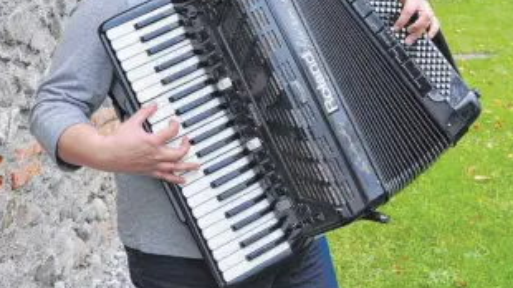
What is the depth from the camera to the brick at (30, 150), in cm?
275.0
